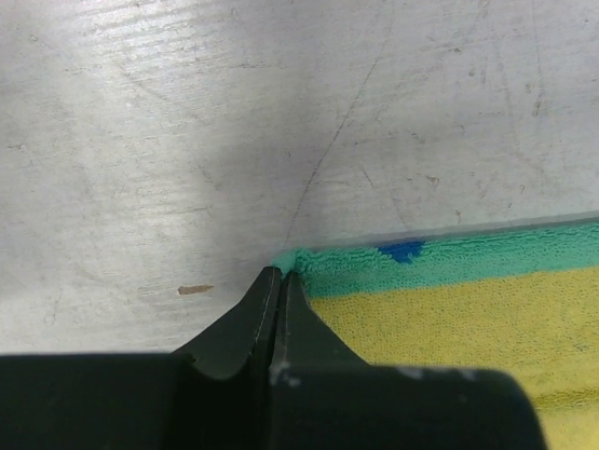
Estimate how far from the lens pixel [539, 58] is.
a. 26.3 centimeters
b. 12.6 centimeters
b.
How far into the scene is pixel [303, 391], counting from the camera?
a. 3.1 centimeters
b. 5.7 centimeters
a.
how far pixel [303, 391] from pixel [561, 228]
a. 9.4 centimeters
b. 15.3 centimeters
b.
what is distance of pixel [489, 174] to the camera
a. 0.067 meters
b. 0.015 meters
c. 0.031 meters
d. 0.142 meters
d.
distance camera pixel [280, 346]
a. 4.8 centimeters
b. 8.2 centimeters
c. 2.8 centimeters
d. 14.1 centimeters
b.
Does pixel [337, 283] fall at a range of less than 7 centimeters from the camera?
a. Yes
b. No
b.
